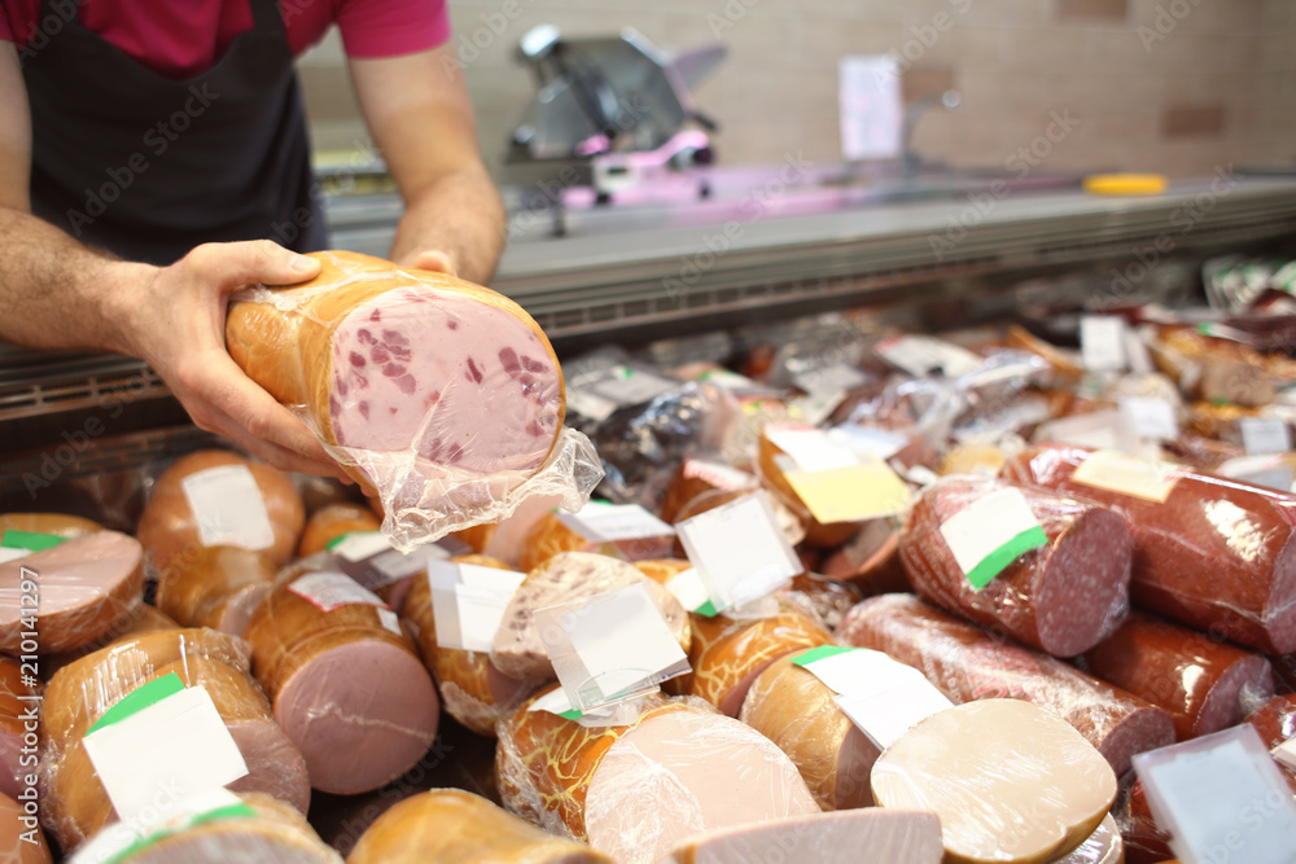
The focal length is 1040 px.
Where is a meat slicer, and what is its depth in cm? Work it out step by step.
Pixel: (607, 113)
Opposite edges: (516, 128), (723, 56)
Size in pixels = sqrt((723 - 516)^2 + (128 - 56)^2) = 219 px
Real size ≈ 42.0 cm
Distance = focal length * real size / size in pixels = 1040 * 42.0 / 219 = 199.5 cm
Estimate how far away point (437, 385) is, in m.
0.776
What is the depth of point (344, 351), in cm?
74.7
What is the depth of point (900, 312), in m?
1.710
